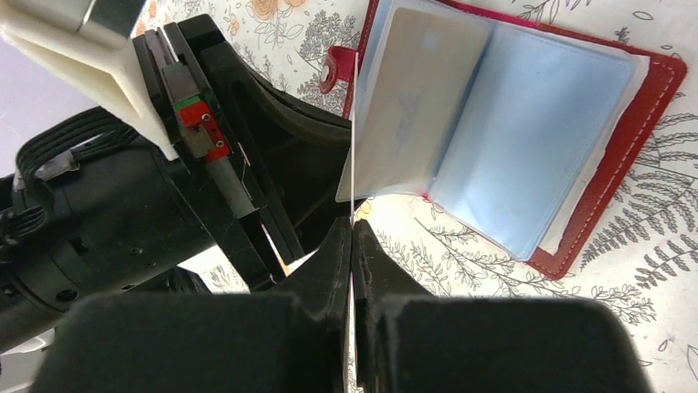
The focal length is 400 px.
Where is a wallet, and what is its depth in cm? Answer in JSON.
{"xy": [509, 105], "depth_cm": 18.5}
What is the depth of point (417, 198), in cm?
23.9
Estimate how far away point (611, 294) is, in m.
0.172
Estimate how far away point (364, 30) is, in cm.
24.0
